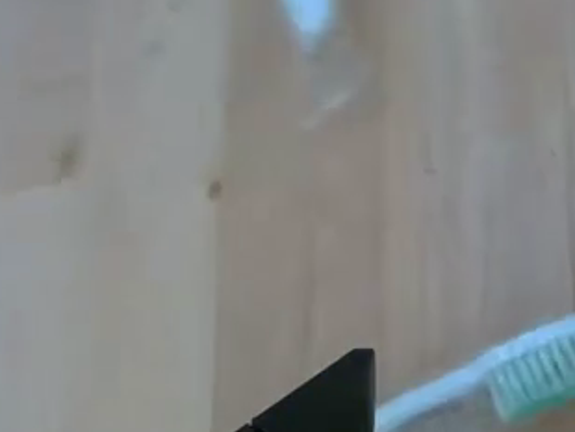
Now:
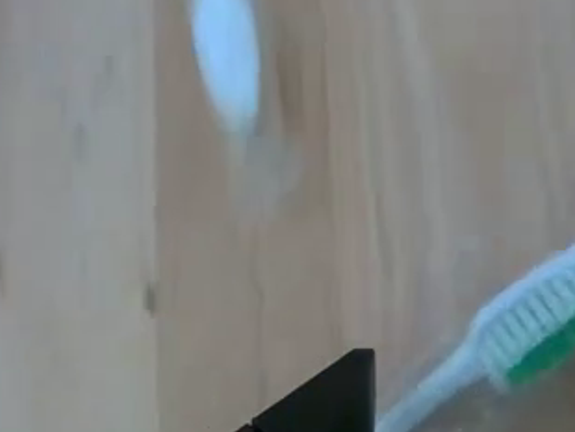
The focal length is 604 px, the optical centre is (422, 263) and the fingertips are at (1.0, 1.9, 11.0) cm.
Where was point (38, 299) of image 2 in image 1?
[110, 187]
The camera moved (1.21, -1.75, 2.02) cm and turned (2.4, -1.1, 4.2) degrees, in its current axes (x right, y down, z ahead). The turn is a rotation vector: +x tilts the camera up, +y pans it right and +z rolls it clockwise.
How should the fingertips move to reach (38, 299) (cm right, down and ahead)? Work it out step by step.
Match in image 1: (110, 187)
Lens distortion: small
With the camera's turn undone = (110, 187) rotated by (-2.4, 1.1, -4.2) degrees = (122, 235)
Parallax in x = 122 − 38 = 84 px
Pixels from centre = 122 − 422 = -300 px
Depth = (focal length × move right − pixels from centre × move ahead) ÷ parallax = (604 × 1.21 − (-300) × 2.02) ÷ 84 = (730.84 − (-606)) ÷ 84 = 1336.84 ÷ 84 = 15.9 cm
Right of the camera = (x − centre x) × depth ÷ focal length = (38 − 422) × 15.9 ÷ 604 = -10.1 cm
Down from the camera = (y − centre y) × depth ÷ focal length = (299 − 263) × 15.9 ÷ 604 = 0.9 cm
From the fingertips = (right, down, depth) − fingertips = (-10.1, 0.9, 15.9) − (1.0, 1.9, 11.0) = (-11.1, -1.0, 4.9) cm
Would closing now pinch that exact spot? no
